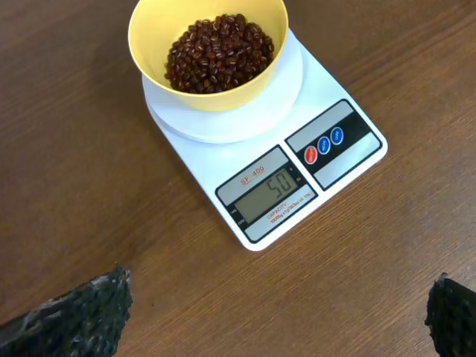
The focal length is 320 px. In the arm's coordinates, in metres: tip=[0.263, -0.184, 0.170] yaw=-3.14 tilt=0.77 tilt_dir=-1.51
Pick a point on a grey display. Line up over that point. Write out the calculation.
Grey display: at (268, 193)
Going straight down, the gripper lands at: (293, 287)
Offset right in the picture ~ -0.021 m
Offset up in the picture ~ 0.074 m
Picture right, in the arm's axes = (cos(yaw), sin(yaw)) = (cos(-3.14), sin(-3.14)) = (-1.000, -0.002)
Picture up, in the arm's axes = (-sin(yaw), cos(yaw)) = (0.002, -1.000)
Move = offset right * picture right + offset up * picture up = -0.021 * (-1.000, -0.002) + 0.074 * (0.002, -1.000) = (0.021, -0.074) m
Target = tip + move = (0.263, -0.184) + (0.021, -0.074) = (0.284, -0.258) m
Length of the move = sqrt(0.021**2 + (-0.074)**2) = 0.077 m
Already lined up (within 0.02 m)? 0.077 >= 0.02, so no
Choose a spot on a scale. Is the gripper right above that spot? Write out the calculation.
Scale: at (364, 158)
Going straight down, the gripper lands at: (293, 287)
Offset right in the picture ~ 0.061 m
Offset up in the picture ~ 0.107 m
Picture right, in the arm's axes = (cos(yaw), sin(yaw)) = (cos(-3.14), sin(-3.14)) = (-1.000, -0.002)
Picture up, in the arm's axes = (-sin(yaw), cos(yaw)) = (0.002, -1.000)
Move = offset right * picture right + offset up * picture up = 0.061 * (-1.000, -0.002) + 0.107 * (0.002, -1.000) = (-0.061, -0.107) m
Target = tip + move = (0.263, -0.184) + (-0.061, -0.107) = (0.202, -0.291) m
Length of the move = sqrt((-0.061)**2 + (-0.107)**2) = 0.123 m
Lined up (within 0.02 m)? 0.123 >= 0.02, so no
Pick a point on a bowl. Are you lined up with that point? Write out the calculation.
Bowl: at (214, 99)
Going straight down, the gripper lands at: (293, 287)
Offset right in the picture ~ -0.054 m
Offset up in the picture ~ 0.125 m
Picture right, in the arm's axes = (cos(yaw), sin(yaw)) = (cos(-3.14), sin(-3.14)) = (-1.000, -0.002)
Picture up, in the arm's axes = (-sin(yaw), cos(yaw)) = (0.002, -1.000)
Move = offset right * picture right + offset up * picture up = -0.054 * (-1.000, -0.002) + 0.125 * (0.002, -1.000) = (0.054, -0.125) m
Target = tip + move = (0.263, -0.184) + (0.054, -0.125) = (0.317, -0.309) m
Length of the move = sqrt(0.054**2 + (-0.125)**2) = 0.136 m
Lined up (within 0.02 m)? 0.136 >= 0.02, so no
